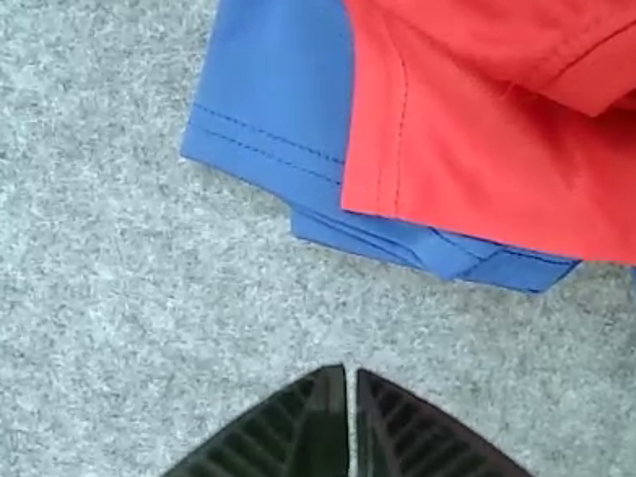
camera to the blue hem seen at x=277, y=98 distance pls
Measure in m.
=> approx. 0.219 meters
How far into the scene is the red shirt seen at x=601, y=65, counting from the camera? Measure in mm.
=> approx. 158 millimeters
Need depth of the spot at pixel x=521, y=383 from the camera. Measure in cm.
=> approx. 23.1 centimeters
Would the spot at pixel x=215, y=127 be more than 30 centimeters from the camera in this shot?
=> no
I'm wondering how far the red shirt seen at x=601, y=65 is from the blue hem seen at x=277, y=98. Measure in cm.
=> approx. 9.6 centimeters
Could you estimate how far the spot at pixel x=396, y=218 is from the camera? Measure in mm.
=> approx. 208 millimeters
